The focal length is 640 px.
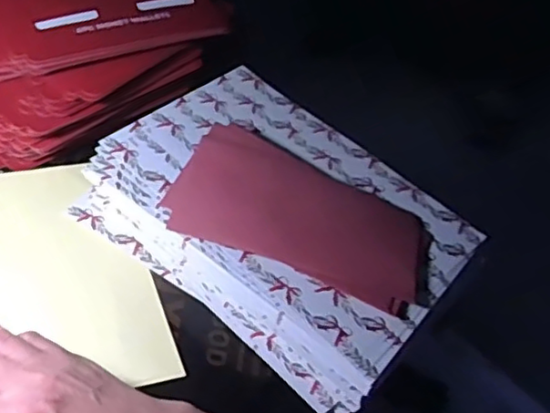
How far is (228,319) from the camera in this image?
0.48 meters

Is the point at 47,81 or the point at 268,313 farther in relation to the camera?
the point at 47,81

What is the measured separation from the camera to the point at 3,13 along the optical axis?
53.9 centimetres

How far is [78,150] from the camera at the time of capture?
21.76 inches

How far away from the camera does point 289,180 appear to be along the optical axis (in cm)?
51.6

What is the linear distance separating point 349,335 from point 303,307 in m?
0.04

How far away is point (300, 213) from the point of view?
0.50 metres

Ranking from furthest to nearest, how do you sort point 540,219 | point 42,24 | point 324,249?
point 540,219 → point 42,24 → point 324,249

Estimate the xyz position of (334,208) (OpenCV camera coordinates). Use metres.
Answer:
(0.044, 0.002, 0.514)

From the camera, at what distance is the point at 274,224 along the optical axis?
0.49 metres

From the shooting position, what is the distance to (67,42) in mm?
532

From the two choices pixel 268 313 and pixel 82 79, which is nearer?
pixel 268 313

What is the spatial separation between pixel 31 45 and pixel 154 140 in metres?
0.13

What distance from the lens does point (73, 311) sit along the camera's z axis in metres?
0.46

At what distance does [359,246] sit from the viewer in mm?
495

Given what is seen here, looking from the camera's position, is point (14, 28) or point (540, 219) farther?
point (540, 219)

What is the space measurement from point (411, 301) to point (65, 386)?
0.816 ft

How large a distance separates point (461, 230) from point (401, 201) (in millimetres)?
50

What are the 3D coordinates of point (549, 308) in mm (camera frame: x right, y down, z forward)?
(280, 109, 735)

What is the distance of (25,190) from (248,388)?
24.9 cm

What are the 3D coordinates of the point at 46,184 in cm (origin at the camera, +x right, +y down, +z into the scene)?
(-19.4, -1.9, 52.5)

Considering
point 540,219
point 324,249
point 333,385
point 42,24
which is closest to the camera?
point 333,385

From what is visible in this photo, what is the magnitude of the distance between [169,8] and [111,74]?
104 millimetres
